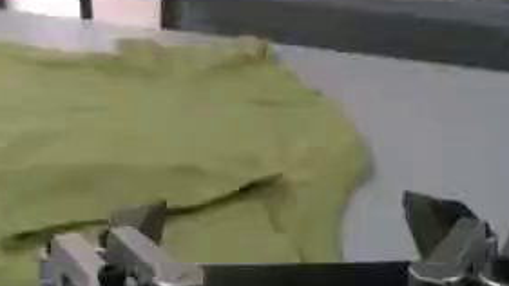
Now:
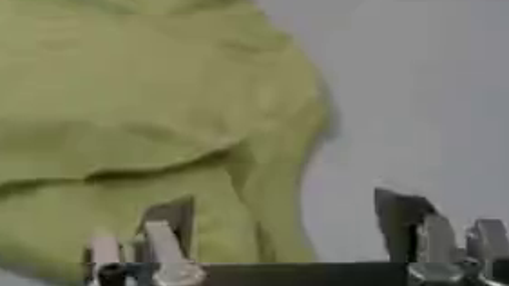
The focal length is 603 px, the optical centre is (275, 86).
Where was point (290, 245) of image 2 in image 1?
out of view
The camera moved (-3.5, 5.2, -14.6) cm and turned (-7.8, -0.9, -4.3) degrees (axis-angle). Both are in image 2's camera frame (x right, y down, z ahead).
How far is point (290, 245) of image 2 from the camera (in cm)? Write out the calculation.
Match in image 1: out of view, so can't triangulate
Depth ~ 31.0 cm
